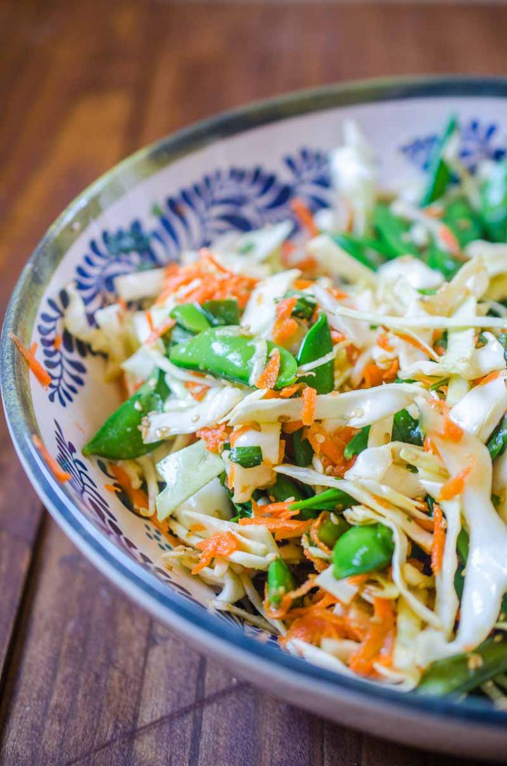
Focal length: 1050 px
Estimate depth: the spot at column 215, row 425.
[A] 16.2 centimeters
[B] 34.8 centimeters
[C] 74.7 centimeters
B
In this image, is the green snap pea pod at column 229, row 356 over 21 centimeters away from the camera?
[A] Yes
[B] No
A
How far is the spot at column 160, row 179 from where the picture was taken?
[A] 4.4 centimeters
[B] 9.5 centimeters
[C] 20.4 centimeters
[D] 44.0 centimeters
D
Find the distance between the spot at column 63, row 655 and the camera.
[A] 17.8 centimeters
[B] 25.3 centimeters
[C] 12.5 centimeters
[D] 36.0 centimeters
D
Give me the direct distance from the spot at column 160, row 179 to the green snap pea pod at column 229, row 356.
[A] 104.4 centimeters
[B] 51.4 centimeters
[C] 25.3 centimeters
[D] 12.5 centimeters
D
